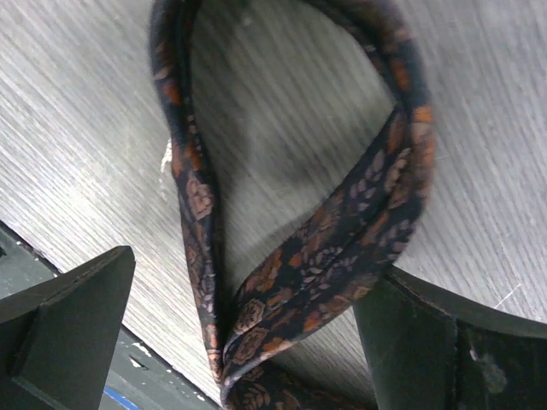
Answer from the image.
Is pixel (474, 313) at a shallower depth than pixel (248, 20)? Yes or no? yes
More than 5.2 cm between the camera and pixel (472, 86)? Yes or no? yes
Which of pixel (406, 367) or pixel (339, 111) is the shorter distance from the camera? pixel (406, 367)
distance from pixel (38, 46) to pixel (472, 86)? about 13.6 cm
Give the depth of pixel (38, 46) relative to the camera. about 11.6 cm
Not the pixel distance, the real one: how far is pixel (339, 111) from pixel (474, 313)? about 6.8 cm
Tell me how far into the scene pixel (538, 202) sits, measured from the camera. about 12.9 cm
